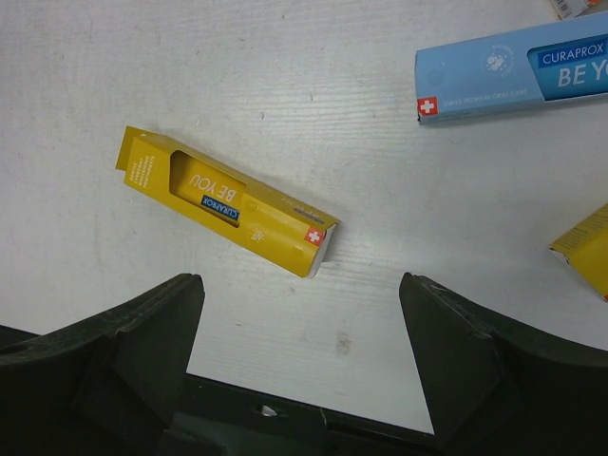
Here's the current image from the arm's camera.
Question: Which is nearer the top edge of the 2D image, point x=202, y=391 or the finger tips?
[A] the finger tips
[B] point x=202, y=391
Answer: [A]

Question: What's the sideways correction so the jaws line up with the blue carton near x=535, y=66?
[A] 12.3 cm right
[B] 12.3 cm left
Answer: [A]

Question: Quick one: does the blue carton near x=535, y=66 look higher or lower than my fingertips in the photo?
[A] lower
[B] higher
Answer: [B]

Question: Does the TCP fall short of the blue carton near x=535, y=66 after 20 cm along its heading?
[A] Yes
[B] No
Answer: [B]

